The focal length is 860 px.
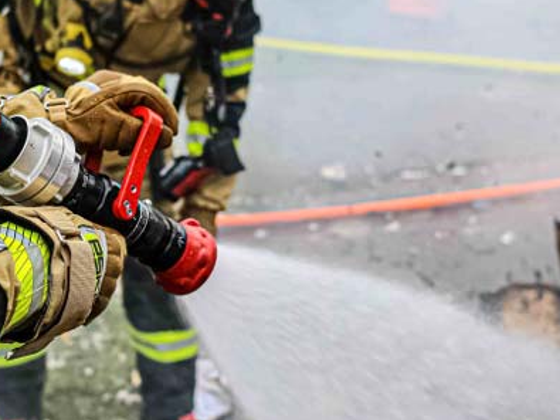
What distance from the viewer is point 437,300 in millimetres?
4038

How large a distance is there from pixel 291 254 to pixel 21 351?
10.3 ft

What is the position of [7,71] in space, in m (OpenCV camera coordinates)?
(-1.02, -0.52, 3.20)

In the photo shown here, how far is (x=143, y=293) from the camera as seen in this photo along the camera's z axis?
3.23m

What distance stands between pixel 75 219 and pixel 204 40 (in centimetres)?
193

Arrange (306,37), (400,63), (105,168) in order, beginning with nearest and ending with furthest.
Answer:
1. (105,168)
2. (400,63)
3. (306,37)

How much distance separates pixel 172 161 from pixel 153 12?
621 millimetres

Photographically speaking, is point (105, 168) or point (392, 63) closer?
point (105, 168)

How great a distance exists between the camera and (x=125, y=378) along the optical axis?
3.76 meters

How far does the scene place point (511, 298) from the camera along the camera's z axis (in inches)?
139

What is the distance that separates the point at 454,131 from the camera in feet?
21.0

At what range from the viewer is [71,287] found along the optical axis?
139cm

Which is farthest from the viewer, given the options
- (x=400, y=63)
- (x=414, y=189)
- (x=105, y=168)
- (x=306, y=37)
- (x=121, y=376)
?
(x=306, y=37)

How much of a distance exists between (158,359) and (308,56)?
6.16 metres

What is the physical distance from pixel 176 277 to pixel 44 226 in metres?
0.34

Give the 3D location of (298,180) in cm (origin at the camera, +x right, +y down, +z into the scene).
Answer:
(12, -20, 576)

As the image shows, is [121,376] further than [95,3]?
Yes

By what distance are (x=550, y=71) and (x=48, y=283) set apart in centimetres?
694

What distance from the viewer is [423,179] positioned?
5646mm

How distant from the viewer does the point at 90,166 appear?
5.87 ft

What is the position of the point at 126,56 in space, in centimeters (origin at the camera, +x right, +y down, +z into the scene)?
(-59, -59, 328)

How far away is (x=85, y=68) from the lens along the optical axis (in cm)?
311
